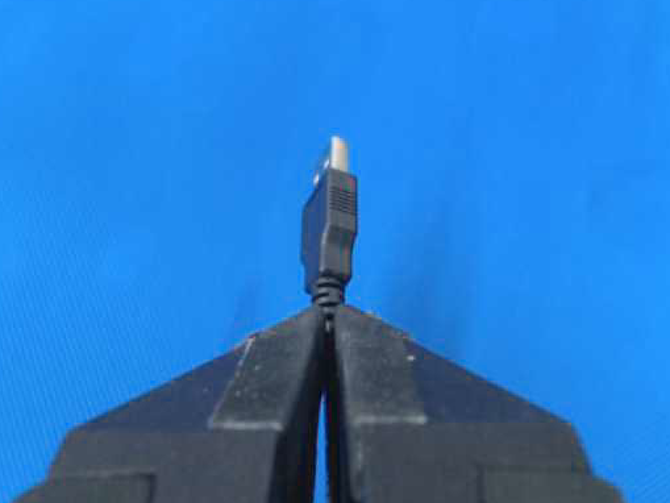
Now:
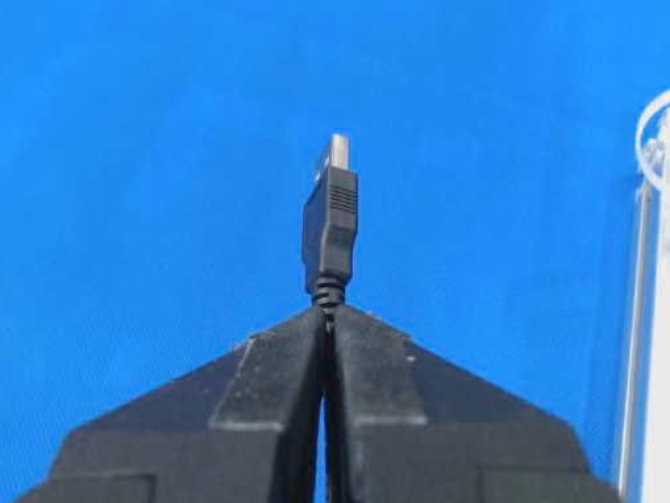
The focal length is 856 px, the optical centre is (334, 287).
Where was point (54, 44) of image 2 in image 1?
out of view
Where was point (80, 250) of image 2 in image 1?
[66, 115]
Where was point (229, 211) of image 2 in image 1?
[248, 74]
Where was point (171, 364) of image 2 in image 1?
[176, 247]
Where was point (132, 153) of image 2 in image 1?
[130, 7]
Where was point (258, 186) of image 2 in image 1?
[282, 47]
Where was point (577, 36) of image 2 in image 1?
out of view
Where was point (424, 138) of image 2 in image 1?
out of view
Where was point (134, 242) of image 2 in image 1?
[132, 107]
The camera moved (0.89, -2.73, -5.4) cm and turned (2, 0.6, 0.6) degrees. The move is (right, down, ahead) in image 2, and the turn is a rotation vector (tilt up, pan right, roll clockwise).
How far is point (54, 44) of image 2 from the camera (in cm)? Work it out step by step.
Same point in image 1: out of view, so can't triangulate
Estimated depth ≈ 36.0 cm
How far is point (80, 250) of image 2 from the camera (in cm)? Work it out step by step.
Same point in image 1: (66, 115)
Lens distortion: small
Corrected for the turn = (66, 115) rotated by (-2, -0.6, -0.6) degrees = (56, 148)
Shift in y = 148 − 250 = -102 px
Pixels from centre = 148 − 287 = -139 px
Depth = (focal length × move down − pixels from centre × move ahead) ÷ shift = (856 × (-2.73) − (-139) × (-5.4)) ÷ (-102) = (-2336.88 − 750.6) ÷ (-102) = -3087.48 ÷ (-102) = 30.3 cm
